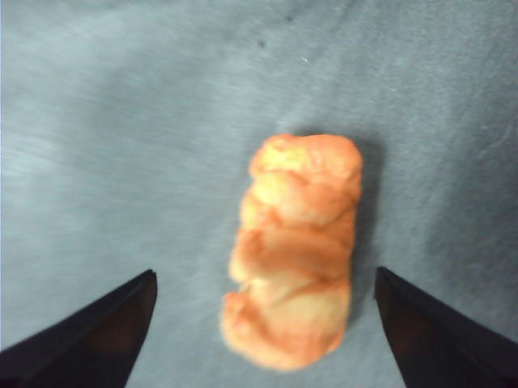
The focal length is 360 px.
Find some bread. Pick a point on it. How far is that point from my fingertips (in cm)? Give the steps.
Where the fingertips would meet: pixel (268, 280), depth ≈ 12.3 cm
Bread: pixel (295, 246), depth ≈ 16.5 cm
Ahead = object depth - fingertip depth = 16.5 - 12.3 = 4.2 cm
Right of the fingertips ≈ 1.2 cm
Down from the fingertips ≈ -0.5 cm
Straight-line distance = √(ahead² + right² + down²) = √(4.2² + 1.2² + (-0.5)²) = 4.4 cm
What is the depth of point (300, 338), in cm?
15.6
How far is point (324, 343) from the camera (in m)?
0.16
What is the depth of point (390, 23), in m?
0.21
